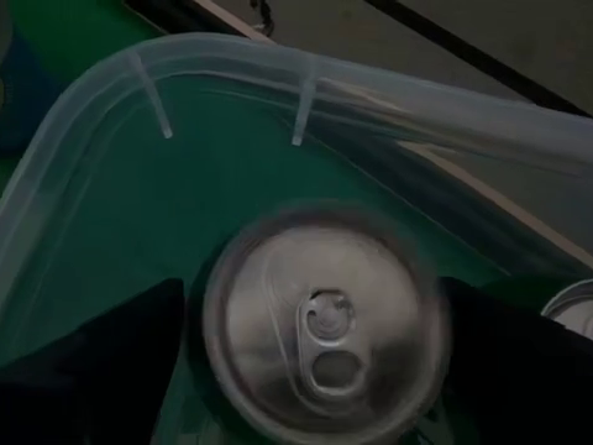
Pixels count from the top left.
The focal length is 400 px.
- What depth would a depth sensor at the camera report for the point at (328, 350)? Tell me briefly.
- 0.081m from the camera.
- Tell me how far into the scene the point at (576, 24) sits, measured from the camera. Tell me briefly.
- 1.490m.
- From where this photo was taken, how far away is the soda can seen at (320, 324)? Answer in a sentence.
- The depth is 0.082m.
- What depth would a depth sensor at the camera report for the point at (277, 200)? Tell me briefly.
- 0.240m.
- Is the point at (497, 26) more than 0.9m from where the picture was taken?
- yep
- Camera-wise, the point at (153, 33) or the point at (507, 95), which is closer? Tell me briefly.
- Looks like the point at (153, 33).
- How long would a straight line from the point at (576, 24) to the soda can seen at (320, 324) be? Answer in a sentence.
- I get 1.846m.
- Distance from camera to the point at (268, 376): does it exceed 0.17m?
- nope
